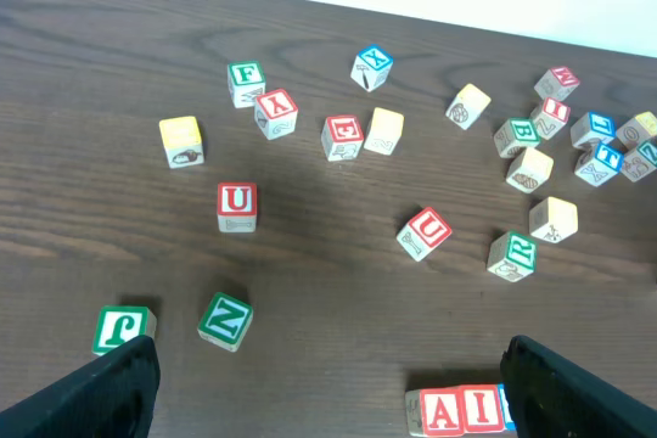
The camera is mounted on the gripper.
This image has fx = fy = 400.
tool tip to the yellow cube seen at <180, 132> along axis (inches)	10.2
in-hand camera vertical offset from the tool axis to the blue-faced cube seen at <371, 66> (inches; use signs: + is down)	-1.4
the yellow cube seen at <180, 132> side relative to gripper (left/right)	left
